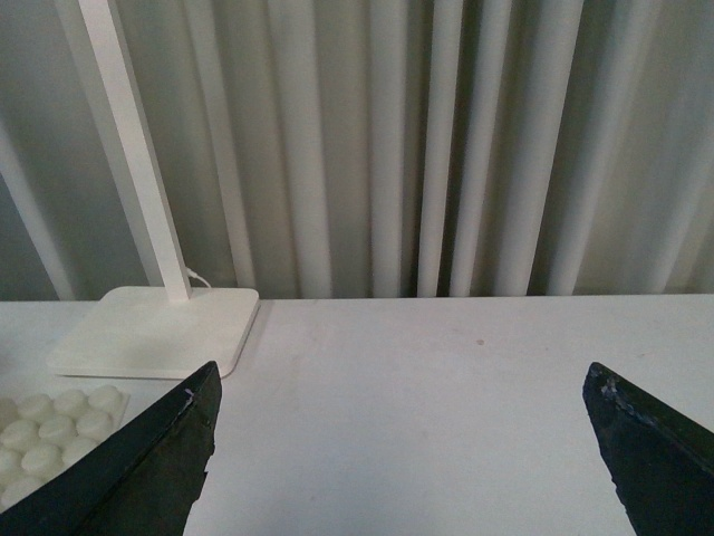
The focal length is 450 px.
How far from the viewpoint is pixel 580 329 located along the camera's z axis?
0.547m

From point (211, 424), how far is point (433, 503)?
31.4 centimetres

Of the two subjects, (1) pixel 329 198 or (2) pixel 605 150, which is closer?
(2) pixel 605 150

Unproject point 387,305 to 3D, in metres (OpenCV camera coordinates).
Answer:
(0.041, 0.043, 0.601)

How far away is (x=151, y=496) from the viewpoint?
73 mm

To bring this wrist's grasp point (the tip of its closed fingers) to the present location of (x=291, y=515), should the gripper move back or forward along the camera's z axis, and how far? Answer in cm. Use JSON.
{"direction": "forward", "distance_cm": 24.5}

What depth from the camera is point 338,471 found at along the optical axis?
37.9 cm

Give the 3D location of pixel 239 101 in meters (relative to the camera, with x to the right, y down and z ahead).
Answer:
(-0.142, -0.207, 0.530)

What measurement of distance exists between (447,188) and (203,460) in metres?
0.531

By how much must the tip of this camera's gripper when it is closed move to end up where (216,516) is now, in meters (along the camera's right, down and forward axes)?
(-0.118, 0.168, 0.246)

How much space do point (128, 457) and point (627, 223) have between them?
2.287ft

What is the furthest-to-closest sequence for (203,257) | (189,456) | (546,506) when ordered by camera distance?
(203,257) → (546,506) → (189,456)

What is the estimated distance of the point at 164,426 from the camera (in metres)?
0.076

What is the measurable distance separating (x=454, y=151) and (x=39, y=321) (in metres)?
0.575

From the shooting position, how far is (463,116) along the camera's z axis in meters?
0.527

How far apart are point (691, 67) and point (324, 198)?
1.483 feet

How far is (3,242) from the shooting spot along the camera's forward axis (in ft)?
2.100

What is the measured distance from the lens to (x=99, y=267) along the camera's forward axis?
66.0 cm

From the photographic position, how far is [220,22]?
48.4cm

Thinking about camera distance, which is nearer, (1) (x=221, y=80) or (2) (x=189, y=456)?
(2) (x=189, y=456)

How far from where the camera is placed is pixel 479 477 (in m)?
0.372

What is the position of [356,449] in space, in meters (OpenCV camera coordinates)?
(-0.001, 0.158, 0.399)

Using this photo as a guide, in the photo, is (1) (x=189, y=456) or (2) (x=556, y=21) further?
(2) (x=556, y=21)

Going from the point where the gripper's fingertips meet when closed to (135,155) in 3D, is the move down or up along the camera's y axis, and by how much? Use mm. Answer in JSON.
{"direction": "up", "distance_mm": 146}

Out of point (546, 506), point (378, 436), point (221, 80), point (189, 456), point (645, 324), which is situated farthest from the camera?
point (645, 324)

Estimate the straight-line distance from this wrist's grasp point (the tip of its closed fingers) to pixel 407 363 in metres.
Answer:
0.408

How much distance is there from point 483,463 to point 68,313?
21.46 inches
